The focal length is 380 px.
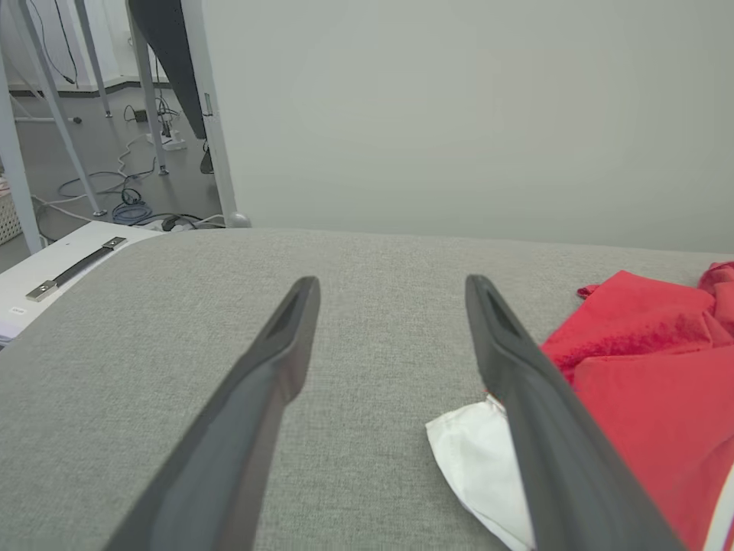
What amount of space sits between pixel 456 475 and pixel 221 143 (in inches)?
24.54

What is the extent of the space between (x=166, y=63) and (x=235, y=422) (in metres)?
1.42

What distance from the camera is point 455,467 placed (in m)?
0.20

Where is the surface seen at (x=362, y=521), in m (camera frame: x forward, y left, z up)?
(0.194, 0.002, -0.127)

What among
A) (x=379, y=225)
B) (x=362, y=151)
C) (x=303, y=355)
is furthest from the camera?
(x=379, y=225)

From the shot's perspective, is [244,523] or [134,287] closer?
[244,523]

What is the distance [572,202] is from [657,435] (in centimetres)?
51.3

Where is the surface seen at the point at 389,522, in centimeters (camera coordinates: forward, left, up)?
(19.4, -1.2, -12.7)

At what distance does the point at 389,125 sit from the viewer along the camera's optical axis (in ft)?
1.89

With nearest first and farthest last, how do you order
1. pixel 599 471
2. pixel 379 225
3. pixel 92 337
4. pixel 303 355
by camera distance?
pixel 599 471 < pixel 303 355 < pixel 92 337 < pixel 379 225

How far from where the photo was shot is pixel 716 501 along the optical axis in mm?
183

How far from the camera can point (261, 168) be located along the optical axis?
651 millimetres

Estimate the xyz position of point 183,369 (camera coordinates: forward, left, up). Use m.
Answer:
(0.270, 0.131, -0.067)

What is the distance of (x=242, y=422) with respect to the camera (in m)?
0.07

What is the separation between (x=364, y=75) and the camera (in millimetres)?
537

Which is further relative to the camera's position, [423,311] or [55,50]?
[55,50]

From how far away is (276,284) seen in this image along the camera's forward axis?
1.141 feet

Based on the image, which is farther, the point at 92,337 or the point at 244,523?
the point at 92,337

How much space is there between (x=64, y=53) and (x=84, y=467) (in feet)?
9.91

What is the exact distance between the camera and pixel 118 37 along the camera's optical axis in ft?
8.19

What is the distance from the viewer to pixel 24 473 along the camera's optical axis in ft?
0.70

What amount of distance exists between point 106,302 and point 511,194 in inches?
22.82

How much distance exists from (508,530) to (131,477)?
206mm
